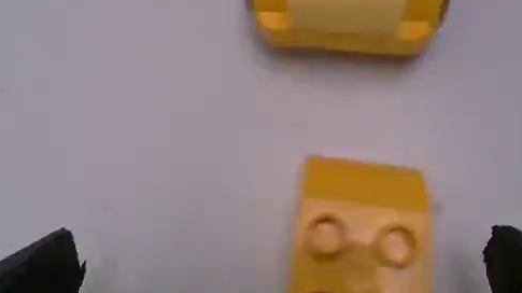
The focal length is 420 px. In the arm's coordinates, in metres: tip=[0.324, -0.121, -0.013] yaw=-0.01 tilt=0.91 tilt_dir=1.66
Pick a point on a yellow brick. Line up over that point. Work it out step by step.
Yellow brick: pixel (360, 268)
Where the gripper would land: (285, 252)
Offset right in the image ≈ 0.017 m
Offset up in the image ≈ -0.004 m
Image right, in the arm's axes = (cos(yaw), sin(yaw)) = (cos(-0.01), sin(-0.01)) = (1.000, -0.010)
Image up, in the arm's axes = (-sin(yaw), cos(yaw)) = (0.010, 1.000)
Move = offset right × image right + offset up × image up = 0.017 × (1.000, -0.010) + (-0.004) × (0.010, 1.000) = (0.017, -0.004) m
Goal = tip + move = (0.324, -0.121) + (0.017, -0.004) = (0.341, -0.125) m
Length of the move = √(0.017² + (-0.004)²) = 0.017 m
Lined up before moving (within 0.02 m)? 0.017 < 0.02, so yes
